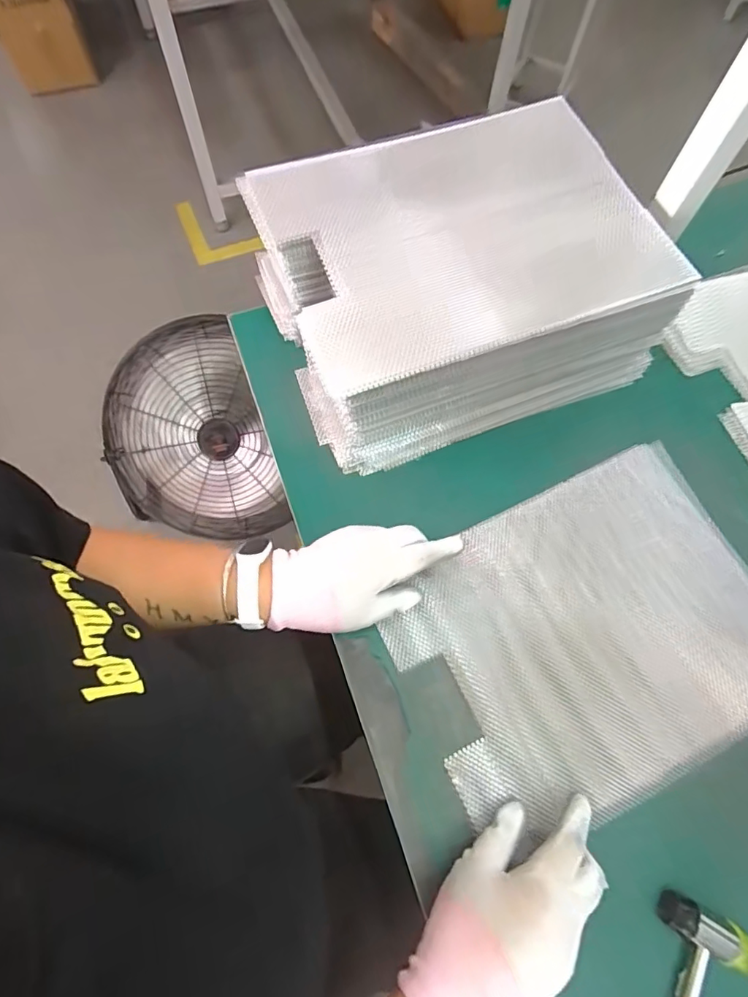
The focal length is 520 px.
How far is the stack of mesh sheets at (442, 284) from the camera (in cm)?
51.2
